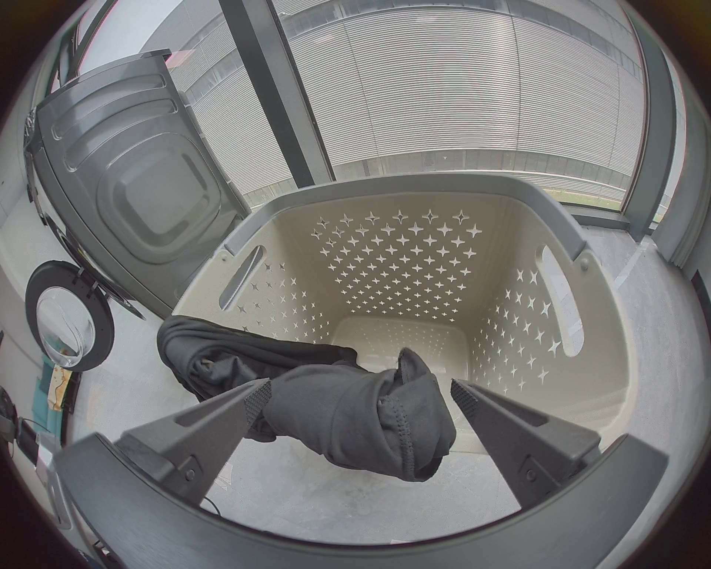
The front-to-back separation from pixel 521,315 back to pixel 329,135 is 37.0 cm.
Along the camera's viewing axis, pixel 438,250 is 27.0 cm out.
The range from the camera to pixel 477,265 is 25.7 cm.
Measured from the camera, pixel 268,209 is 26.9 cm away.
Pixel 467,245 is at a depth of 24.2 cm.
